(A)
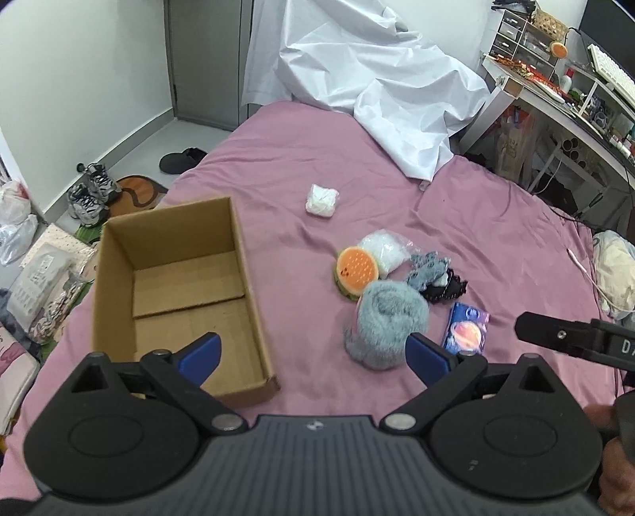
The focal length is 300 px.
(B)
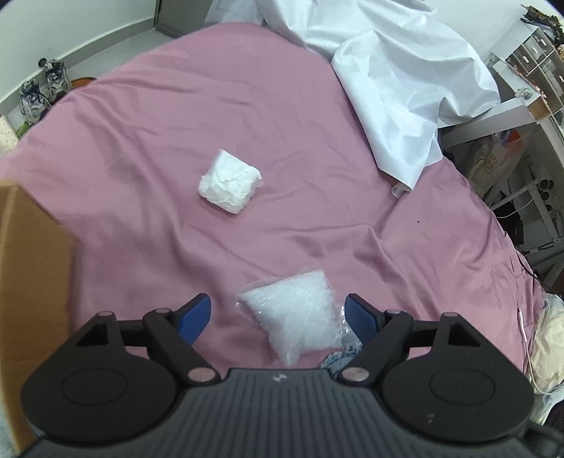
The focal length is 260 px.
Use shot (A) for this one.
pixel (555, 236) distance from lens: 478 millimeters
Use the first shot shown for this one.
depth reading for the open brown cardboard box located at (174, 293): 318 millimeters
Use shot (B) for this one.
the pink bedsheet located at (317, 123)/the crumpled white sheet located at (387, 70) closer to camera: the pink bedsheet
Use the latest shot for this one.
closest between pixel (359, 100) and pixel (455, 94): pixel (359, 100)
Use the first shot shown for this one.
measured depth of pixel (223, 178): 442 millimeters
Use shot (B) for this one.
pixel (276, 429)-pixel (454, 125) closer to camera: pixel (276, 429)
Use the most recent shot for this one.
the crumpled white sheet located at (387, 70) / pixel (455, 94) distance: 150 millimeters
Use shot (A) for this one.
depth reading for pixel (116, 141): 1083 millimeters
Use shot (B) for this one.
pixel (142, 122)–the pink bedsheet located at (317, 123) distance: 194 millimeters
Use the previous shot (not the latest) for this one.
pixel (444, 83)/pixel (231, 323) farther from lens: pixel (444, 83)
